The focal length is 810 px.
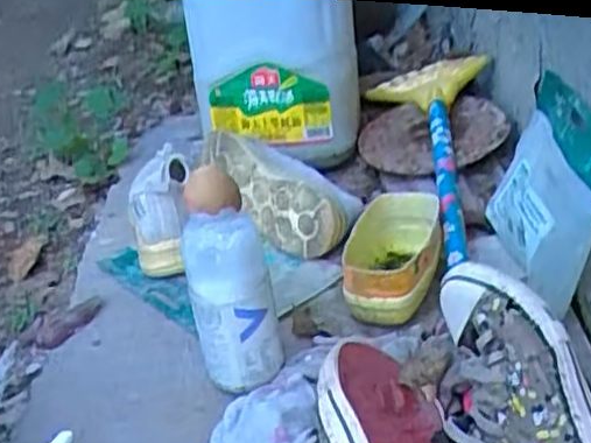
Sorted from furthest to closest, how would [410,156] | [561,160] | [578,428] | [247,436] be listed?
[410,156] > [561,160] > [247,436] > [578,428]

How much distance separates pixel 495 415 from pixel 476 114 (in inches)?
22.26

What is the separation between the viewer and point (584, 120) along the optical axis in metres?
0.726

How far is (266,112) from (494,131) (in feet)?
0.920

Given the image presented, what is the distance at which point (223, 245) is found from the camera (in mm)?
633

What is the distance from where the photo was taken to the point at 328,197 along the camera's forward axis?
0.848 metres

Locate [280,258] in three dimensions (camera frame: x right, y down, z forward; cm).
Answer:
(-1.6, 4.0, 87.8)

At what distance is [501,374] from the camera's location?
55.4 cm

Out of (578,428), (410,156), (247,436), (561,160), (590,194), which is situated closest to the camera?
(578,428)

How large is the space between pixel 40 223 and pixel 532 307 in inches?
32.64

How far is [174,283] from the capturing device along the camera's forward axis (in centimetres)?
86.9

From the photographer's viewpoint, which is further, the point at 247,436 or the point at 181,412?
the point at 181,412

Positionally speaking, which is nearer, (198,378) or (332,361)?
(332,361)

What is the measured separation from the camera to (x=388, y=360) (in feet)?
2.164

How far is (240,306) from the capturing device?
652 millimetres

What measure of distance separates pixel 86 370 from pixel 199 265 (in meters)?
0.187

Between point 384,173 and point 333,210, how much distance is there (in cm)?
16.2

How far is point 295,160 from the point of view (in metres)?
1.021

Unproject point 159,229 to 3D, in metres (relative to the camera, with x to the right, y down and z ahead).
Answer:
(-0.141, 0.008, 0.854)

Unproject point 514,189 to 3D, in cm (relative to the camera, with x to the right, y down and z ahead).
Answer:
(21.5, -3.1, 78.6)

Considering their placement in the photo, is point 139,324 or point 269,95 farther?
point 269,95

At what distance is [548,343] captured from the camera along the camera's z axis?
0.531 m

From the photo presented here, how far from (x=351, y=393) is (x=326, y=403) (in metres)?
0.020
